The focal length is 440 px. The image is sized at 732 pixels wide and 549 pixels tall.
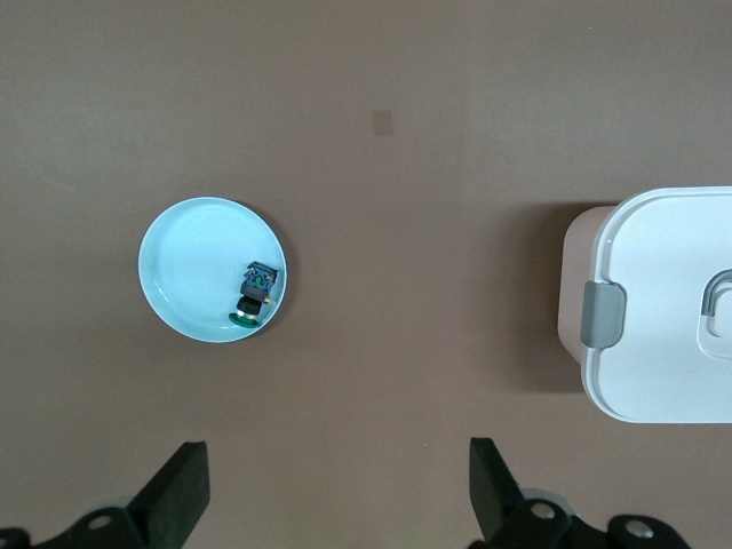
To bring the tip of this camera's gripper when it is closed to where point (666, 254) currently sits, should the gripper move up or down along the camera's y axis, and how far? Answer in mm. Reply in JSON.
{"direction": "up", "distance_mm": 85}

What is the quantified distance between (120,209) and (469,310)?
0.46 m

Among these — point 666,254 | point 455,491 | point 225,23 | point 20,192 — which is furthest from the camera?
point 455,491

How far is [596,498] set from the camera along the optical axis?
0.64m

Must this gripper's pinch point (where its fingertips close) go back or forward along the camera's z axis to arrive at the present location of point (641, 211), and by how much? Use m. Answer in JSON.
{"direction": "forward", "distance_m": 0.237}

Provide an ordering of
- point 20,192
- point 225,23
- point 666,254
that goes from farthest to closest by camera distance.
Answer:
point 20,192 > point 225,23 > point 666,254

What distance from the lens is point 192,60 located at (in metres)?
0.52

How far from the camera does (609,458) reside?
0.62 metres

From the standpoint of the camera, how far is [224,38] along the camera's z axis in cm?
51.5

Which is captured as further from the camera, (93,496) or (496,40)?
(93,496)

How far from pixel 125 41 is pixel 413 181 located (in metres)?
0.38

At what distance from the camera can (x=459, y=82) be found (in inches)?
20.62

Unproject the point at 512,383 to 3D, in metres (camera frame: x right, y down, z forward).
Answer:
(0.194, 0.142, 0.600)

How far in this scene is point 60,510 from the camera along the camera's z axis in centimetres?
64.0

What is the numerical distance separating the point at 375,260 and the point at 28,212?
1.457 ft

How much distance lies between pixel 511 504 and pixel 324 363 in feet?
1.62

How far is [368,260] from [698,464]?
552mm

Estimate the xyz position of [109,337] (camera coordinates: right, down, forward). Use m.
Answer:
(-0.348, 0.078, 0.588)

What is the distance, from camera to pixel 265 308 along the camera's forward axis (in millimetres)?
566

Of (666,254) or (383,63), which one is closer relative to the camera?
(666,254)

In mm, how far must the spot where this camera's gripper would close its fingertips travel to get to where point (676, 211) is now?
395

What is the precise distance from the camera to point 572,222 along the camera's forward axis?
0.55 m

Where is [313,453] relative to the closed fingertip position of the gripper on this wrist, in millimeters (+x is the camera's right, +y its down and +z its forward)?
(-68, 182, 457)

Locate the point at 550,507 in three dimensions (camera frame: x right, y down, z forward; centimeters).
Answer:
(4.3, 5.4, 10.5)

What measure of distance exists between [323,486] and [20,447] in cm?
43.0

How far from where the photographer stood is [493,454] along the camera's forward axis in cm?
13.4

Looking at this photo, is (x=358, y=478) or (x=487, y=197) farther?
(x=358, y=478)
